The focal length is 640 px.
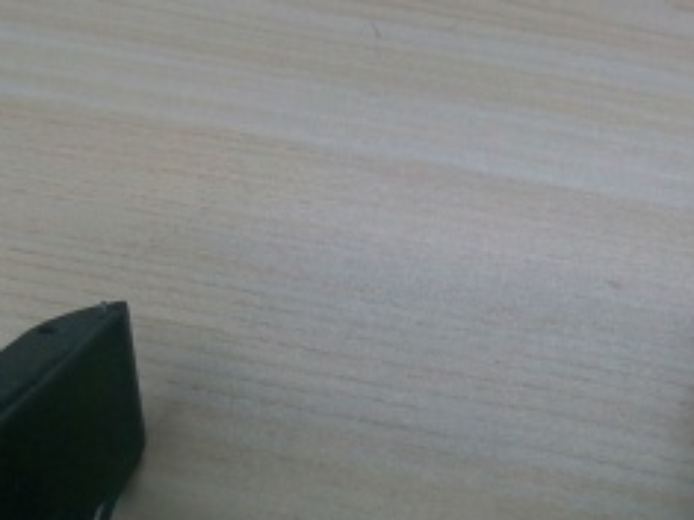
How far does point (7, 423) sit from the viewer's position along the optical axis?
65mm

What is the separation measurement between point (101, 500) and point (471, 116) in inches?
4.44

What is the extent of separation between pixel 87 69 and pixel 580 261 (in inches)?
5.01

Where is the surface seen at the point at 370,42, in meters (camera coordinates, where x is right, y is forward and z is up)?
(0.006, 0.164, 0.055)

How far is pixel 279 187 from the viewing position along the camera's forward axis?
0.146m

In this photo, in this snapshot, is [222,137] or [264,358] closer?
[264,358]

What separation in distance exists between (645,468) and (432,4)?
124 mm

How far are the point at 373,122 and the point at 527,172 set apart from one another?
38 millimetres

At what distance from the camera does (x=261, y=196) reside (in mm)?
146

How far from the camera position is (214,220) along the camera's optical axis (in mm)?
144

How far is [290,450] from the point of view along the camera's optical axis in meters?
0.121

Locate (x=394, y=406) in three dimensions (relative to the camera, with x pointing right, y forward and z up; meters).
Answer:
(0.009, 0.123, -0.028)

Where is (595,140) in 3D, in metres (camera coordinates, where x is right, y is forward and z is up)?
(0.058, 0.148, 0.028)

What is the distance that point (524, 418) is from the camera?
12.1cm

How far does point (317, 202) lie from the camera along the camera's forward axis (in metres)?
0.144

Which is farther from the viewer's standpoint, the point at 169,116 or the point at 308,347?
the point at 169,116

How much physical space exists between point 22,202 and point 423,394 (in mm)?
99

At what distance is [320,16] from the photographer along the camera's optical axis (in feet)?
0.555

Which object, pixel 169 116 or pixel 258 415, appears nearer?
pixel 258 415

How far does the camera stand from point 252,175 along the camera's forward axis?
0.486 ft

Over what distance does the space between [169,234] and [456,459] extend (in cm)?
7.7
